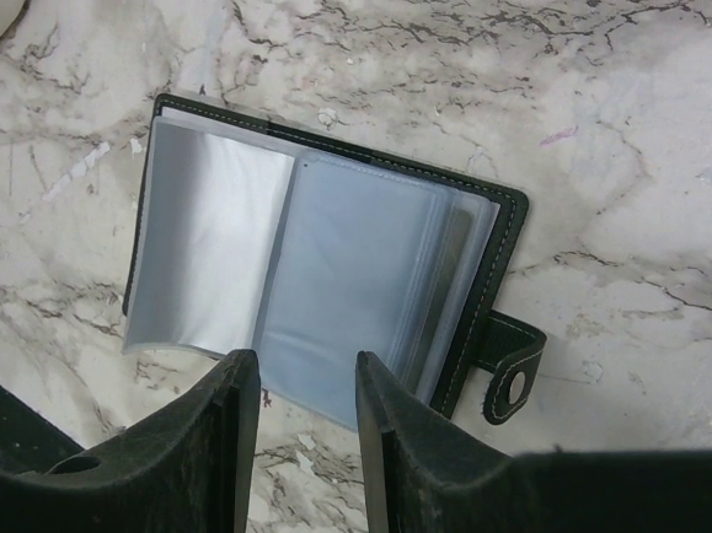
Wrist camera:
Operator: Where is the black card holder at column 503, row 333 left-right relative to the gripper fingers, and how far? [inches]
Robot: Looks like 2.6 inches to the right.
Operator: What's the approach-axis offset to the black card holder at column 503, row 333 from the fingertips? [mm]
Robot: Something like 26 millimetres.
